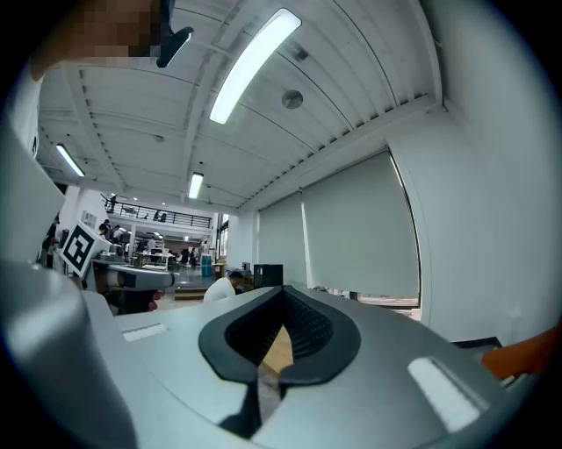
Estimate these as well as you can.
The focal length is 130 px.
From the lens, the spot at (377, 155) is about 1.60 m away.
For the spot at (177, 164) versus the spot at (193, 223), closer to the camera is the spot at (177, 164).
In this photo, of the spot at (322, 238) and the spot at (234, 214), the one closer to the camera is the spot at (322, 238).
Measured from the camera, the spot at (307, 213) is 2.60 m away.
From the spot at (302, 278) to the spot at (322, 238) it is 0.91 m.
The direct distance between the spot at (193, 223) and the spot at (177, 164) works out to 3.92 m.
